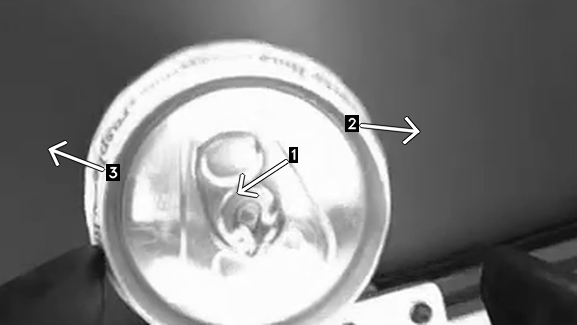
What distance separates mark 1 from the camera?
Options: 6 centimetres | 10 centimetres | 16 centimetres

10 centimetres

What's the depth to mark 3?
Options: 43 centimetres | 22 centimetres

22 centimetres

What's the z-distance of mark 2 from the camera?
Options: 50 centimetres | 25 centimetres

25 centimetres

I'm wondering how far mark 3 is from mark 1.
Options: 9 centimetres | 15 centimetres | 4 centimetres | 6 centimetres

15 centimetres

